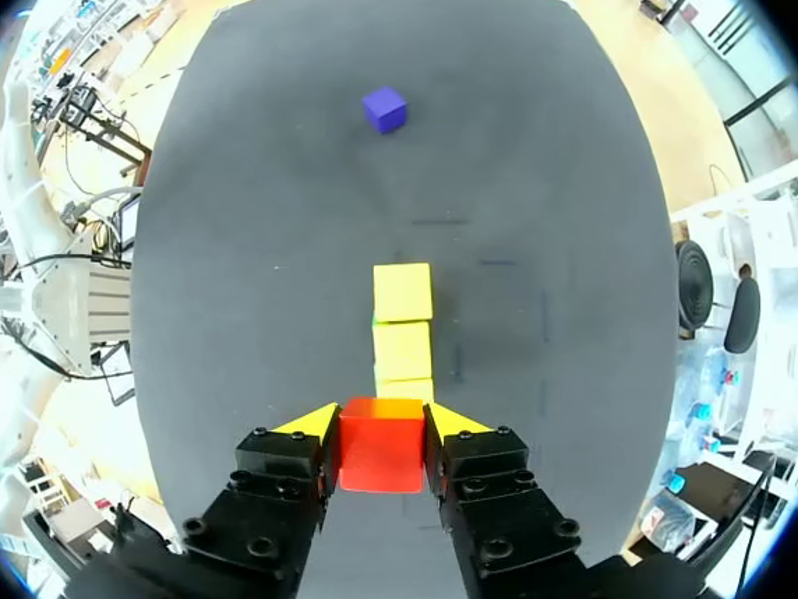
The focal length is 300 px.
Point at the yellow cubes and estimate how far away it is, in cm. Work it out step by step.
Position in the image: (405, 317)
Endpoints: (401, 265), (404, 322)
Size in pixels = sqrt((404 - 401)**2 + (322 - 265)**2) = 57 px
True size ~ 3.0 cm
Depth = focal length * true size / size in pixels = 300 * 3.0 / 57 = 15.8 cm
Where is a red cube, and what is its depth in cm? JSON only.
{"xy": [381, 448], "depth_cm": 9.2}
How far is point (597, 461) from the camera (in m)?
0.231
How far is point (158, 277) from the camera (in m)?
0.258
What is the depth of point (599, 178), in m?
0.242
